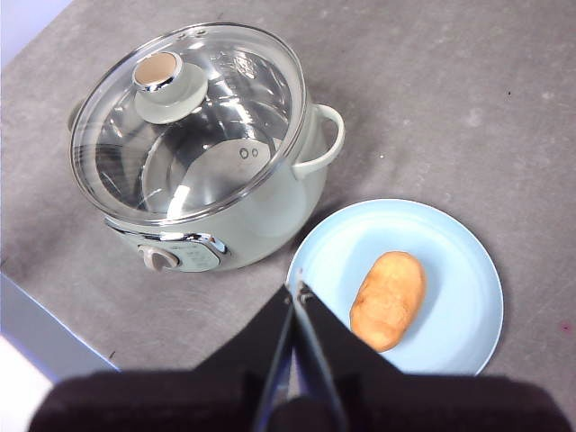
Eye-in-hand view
1. The lid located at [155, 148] is the target. Which way does the potato have to move in the image to reach it, right or left?
A: left
B: right
A: left
2. Toward the lid, does the potato need to move up or down in the image?
A: up
B: down
A: up
3. Does the lid have a width smaller than 0.1 m?
A: No
B: Yes
A: No
4. In the camera view, which way is the plate located at [453, 335] from the lid: left or right?
A: left
B: right
B: right
5. Across the image, toward the potato, which way does the knob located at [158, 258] need to go? Left or right?
A: right
B: left
A: right
